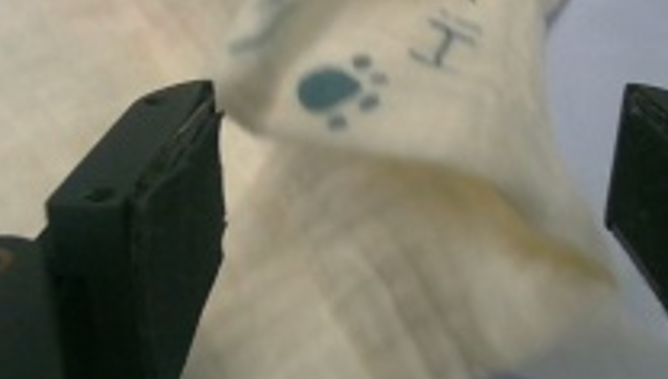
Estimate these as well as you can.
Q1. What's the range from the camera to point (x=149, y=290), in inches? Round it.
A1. Close to 3 in.

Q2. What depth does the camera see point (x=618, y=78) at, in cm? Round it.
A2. It's 18 cm away.

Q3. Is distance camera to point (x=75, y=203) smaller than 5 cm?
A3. no

